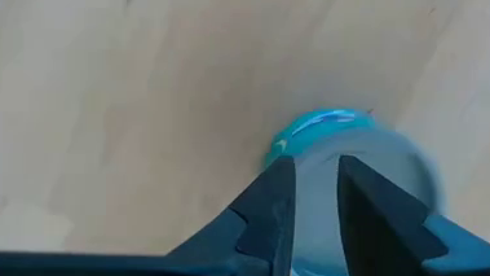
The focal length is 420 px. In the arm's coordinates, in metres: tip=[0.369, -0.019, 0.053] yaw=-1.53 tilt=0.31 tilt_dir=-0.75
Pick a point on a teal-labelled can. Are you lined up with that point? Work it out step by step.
Teal-labelled can: pixel (327, 134)
Where the gripper would land: (268, 129)
Offset right in the picture ~ 0.021 m
Offset up in the picture ~ -0.001 m
Picture right, in the arm's axes = (cos(yaw), sin(yaw)) = (cos(-1.53), sin(-1.53)) = (0.041, -0.999)
Picture up, in the arm's axes = (-sin(yaw), cos(yaw)) = (0.999, 0.041)
Move = offset right * picture right + offset up * picture up = 0.021 * (0.041, -0.999) + (-0.001) * (0.999, 0.041) = (0.000, -0.021) m
New position = tip + move = (0.369, -0.019) + (0.000, -0.021) = (0.369, -0.040) m
Length of the move = sqrt(0.000**2 + (-0.021)**2) = 0.021 m
Lined up (within 0.02 m)? 0.021 >= 0.02, so no
